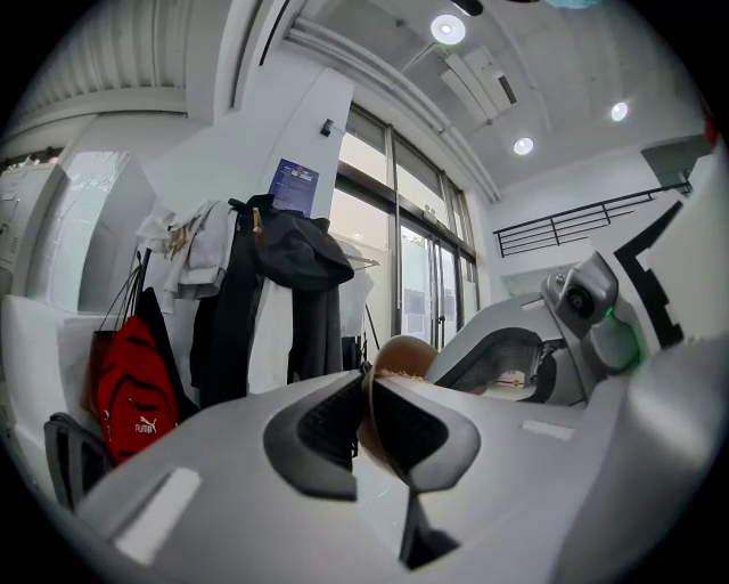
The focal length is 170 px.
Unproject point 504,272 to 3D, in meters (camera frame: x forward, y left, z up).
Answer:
(3.933, -3.915, 0.436)

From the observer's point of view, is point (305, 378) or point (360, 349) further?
point (360, 349)

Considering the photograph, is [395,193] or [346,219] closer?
[346,219]

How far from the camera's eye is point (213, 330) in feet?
1.36

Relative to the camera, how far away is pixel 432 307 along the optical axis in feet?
7.75

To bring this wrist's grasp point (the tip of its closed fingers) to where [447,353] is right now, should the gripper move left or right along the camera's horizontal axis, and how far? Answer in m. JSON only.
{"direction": "right", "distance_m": 0.053}

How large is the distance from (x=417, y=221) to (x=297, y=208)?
76.15 inches

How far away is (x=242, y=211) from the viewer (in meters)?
0.63

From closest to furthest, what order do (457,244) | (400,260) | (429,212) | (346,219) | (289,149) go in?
(289,149) → (346,219) → (400,260) → (429,212) → (457,244)

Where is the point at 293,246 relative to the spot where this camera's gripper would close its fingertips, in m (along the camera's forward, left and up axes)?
(0.416, 0.231, 0.186)

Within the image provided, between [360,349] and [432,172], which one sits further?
[432,172]

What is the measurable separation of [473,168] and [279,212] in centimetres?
515.4

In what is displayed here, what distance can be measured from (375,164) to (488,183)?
4.08 meters

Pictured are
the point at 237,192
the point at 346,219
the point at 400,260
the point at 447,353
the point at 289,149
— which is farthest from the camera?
the point at 400,260

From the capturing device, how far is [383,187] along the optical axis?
2.02m

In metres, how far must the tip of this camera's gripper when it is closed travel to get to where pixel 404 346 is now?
0.04

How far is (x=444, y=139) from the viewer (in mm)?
2879

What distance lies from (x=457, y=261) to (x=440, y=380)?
3493 mm

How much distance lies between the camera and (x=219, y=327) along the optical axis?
0.42 m

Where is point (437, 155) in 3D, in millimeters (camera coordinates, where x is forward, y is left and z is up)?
(3234, -1774, 3096)

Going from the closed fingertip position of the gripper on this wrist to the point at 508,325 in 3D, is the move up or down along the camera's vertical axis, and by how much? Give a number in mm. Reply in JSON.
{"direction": "up", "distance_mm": 29}

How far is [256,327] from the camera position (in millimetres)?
467

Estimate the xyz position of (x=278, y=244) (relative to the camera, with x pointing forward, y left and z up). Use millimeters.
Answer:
(518, 273, 141)

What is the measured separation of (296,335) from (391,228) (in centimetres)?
186.2

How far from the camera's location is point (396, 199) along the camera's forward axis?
7.031 feet

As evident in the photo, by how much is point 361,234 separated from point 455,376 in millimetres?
1894

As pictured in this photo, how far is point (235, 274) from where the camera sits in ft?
1.57
